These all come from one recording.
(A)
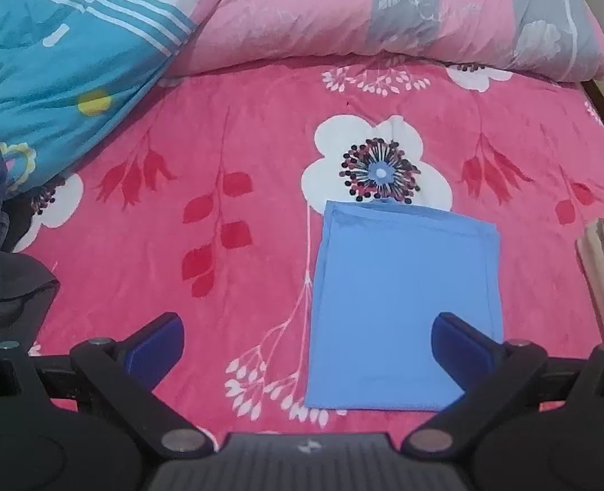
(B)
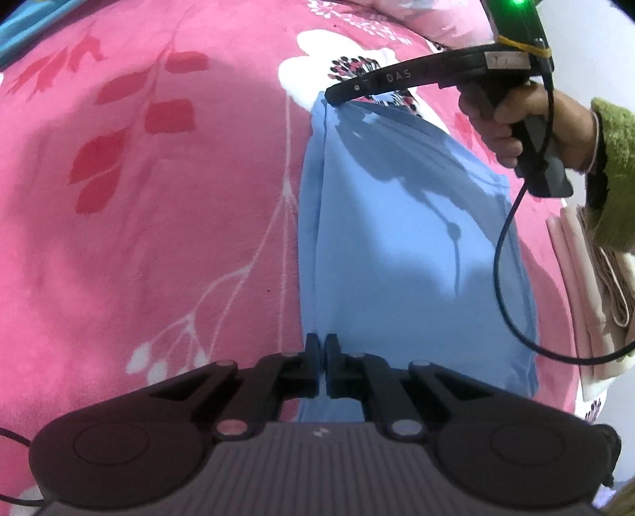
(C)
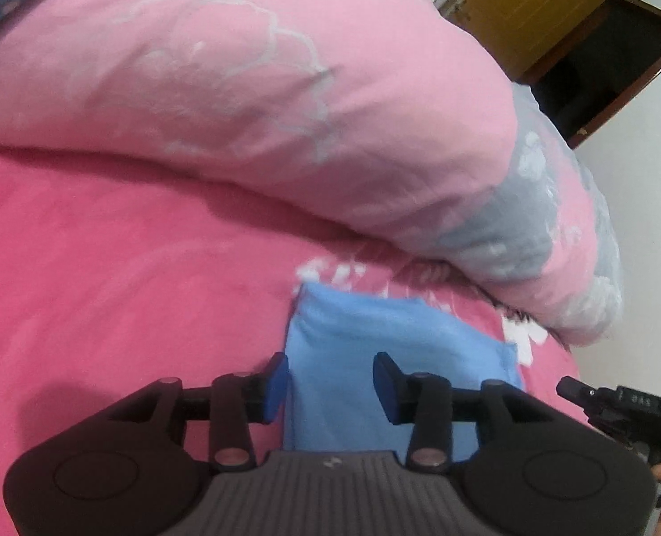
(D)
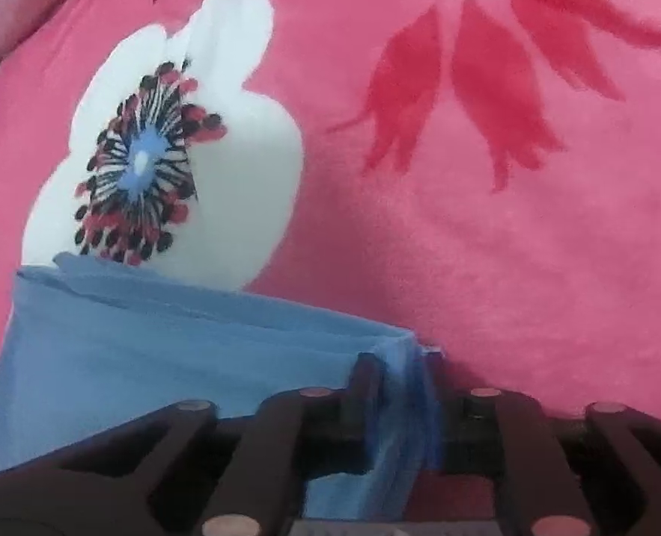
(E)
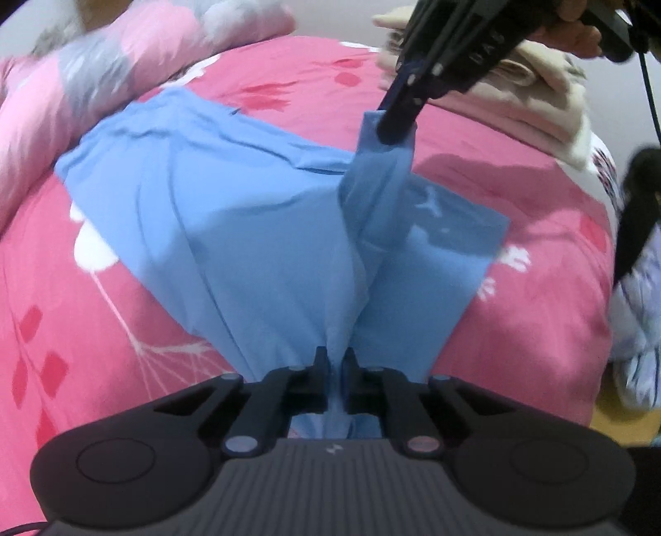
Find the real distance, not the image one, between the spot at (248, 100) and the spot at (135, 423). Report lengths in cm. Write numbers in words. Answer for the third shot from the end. fifteen centimetres
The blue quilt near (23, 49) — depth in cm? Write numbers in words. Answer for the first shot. fifty-seven centimetres
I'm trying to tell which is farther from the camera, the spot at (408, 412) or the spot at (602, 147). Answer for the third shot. the spot at (602, 147)
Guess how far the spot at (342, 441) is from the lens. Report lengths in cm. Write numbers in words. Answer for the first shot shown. six centimetres
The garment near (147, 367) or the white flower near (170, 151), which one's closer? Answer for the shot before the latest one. the garment
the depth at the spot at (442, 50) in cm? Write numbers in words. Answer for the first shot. sixty-nine centimetres
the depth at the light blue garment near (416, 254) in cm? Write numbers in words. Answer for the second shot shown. twenty-one centimetres
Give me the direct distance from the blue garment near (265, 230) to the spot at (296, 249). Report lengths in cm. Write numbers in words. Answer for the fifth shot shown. four centimetres
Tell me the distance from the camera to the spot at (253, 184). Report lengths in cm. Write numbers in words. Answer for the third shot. twenty centimetres
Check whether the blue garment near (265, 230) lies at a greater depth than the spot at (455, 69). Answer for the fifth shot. yes
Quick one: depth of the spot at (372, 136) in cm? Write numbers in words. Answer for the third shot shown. seventeen centimetres
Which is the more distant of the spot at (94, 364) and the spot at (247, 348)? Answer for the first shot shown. the spot at (247, 348)
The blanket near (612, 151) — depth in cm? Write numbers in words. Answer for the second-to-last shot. sixteen centimetres
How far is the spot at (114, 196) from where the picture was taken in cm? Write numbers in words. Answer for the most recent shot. thirty-four centimetres
